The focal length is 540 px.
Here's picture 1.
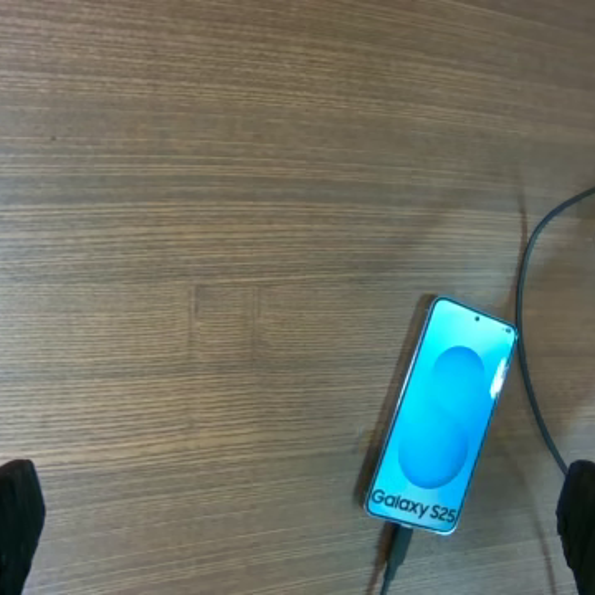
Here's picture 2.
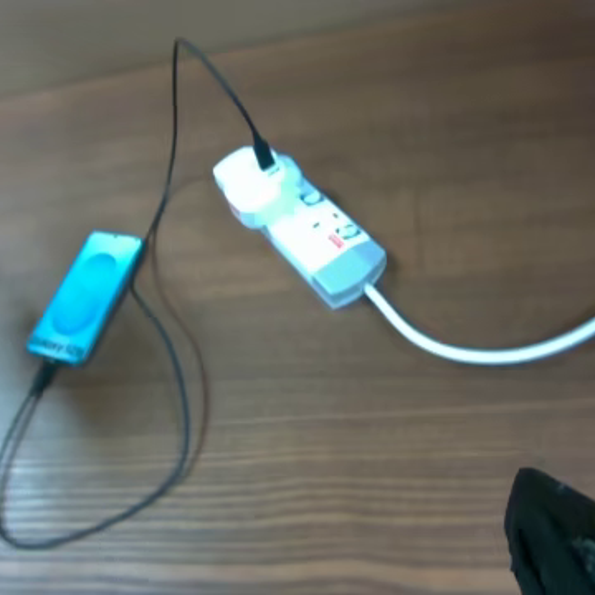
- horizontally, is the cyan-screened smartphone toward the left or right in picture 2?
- left
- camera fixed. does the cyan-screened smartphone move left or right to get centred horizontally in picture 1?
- left
